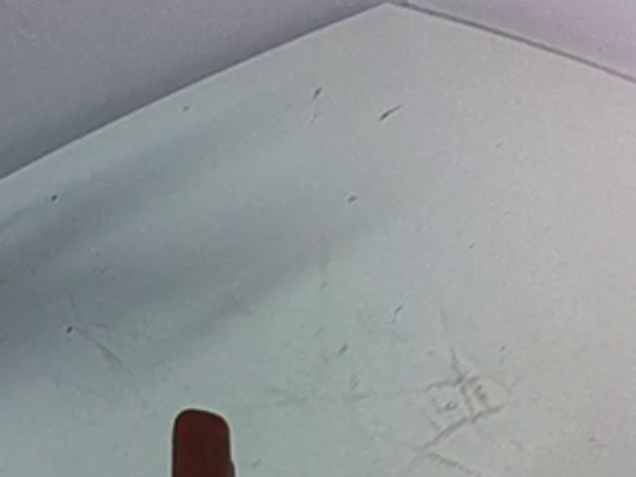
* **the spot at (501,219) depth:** 40.1 cm
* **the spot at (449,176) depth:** 43.7 cm
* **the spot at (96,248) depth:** 39.5 cm
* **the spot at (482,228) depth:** 39.4 cm
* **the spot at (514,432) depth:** 28.3 cm
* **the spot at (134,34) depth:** 52.7 cm
